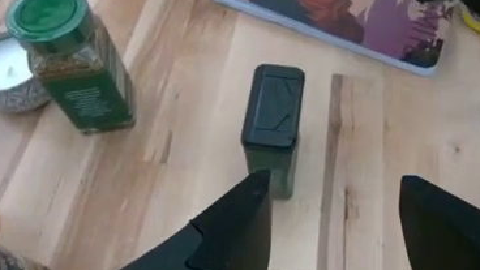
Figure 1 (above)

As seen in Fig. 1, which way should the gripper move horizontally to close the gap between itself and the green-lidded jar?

left

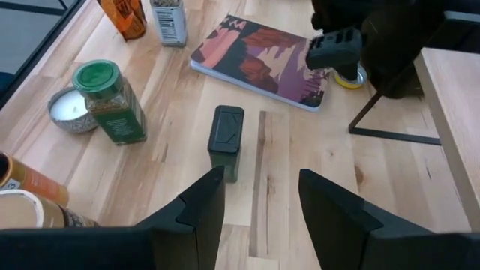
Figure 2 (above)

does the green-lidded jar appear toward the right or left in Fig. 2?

left

